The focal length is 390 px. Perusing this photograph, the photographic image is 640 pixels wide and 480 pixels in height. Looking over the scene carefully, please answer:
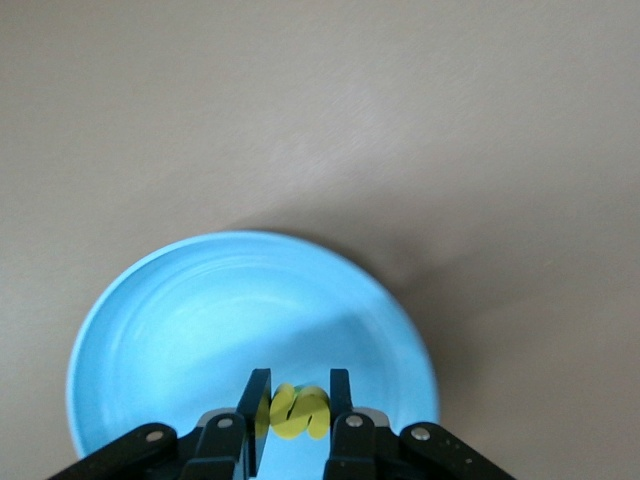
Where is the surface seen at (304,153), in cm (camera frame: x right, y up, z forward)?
(-1.0, 4.9, 20.8)

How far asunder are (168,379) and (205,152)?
5.18 inches

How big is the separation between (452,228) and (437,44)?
0.312 ft

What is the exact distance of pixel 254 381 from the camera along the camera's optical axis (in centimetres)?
14.9

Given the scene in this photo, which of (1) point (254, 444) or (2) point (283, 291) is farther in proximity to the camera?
(2) point (283, 291)

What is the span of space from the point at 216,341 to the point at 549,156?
0.206 meters

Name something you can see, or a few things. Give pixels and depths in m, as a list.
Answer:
- blue plate (201, 330): 0.218 m

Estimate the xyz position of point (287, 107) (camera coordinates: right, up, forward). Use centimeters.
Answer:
(-1.9, 7.3, 20.6)

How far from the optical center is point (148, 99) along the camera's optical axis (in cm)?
20.9

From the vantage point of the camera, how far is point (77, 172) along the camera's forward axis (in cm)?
21.7

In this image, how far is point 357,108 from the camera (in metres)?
0.204

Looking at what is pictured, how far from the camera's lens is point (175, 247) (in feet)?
0.637

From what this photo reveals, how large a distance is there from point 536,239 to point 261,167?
153 mm

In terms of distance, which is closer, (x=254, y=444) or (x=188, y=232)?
(x=254, y=444)

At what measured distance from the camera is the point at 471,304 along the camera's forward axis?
0.703ft

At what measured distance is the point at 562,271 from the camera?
8.22 inches

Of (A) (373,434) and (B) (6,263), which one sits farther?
(B) (6,263)

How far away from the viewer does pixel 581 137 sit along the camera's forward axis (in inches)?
7.83
